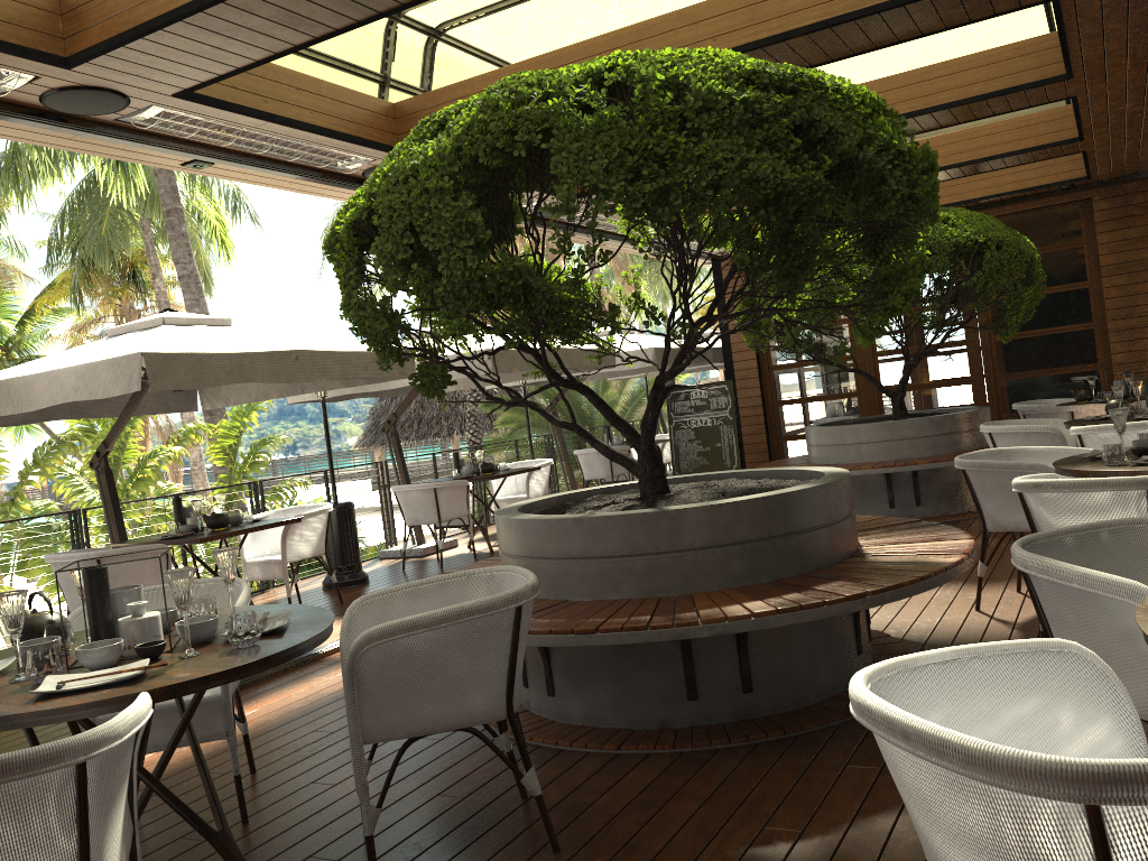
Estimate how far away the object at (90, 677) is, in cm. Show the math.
Opposite edges: (37, 687), (147, 668)
Real size ≈ 27.3 cm
Size in the image = √((147 - 37)² + (687 - 668)²) = 112 px
Focal length ≈ 990 px
Depth = focal length · real size / size in the image = 990 · 27.3 / 112 = 241.3 cm
